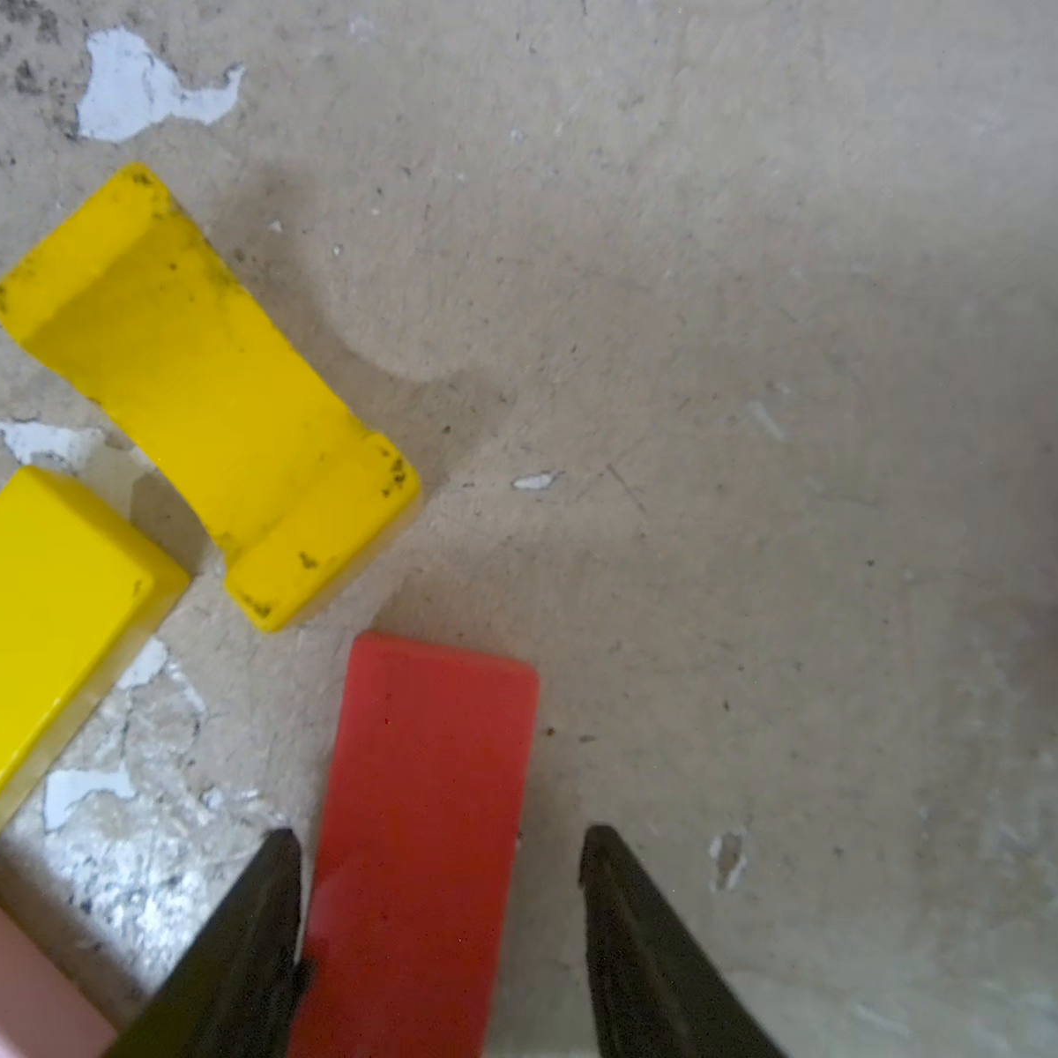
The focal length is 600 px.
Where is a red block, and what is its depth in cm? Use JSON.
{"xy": [438, 711], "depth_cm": 9.0}
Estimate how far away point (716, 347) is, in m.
0.110
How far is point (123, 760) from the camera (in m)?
0.103
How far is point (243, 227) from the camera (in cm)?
11.0
